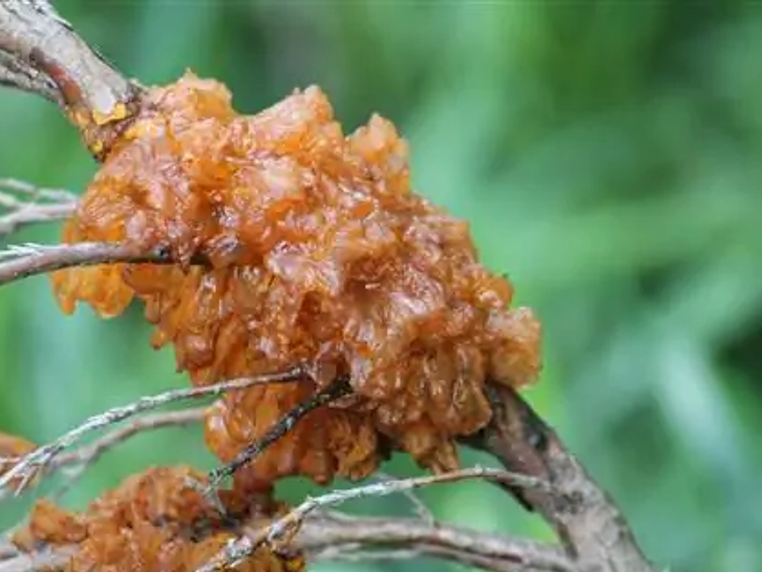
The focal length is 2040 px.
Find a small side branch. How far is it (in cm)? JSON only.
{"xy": [324, 503], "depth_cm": 30.3}
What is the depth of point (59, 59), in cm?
31.1
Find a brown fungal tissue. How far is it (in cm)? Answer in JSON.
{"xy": [304, 278], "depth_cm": 30.4}
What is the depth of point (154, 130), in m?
0.311
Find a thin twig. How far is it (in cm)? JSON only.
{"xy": [280, 430], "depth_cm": 31.0}
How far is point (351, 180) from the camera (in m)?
0.315
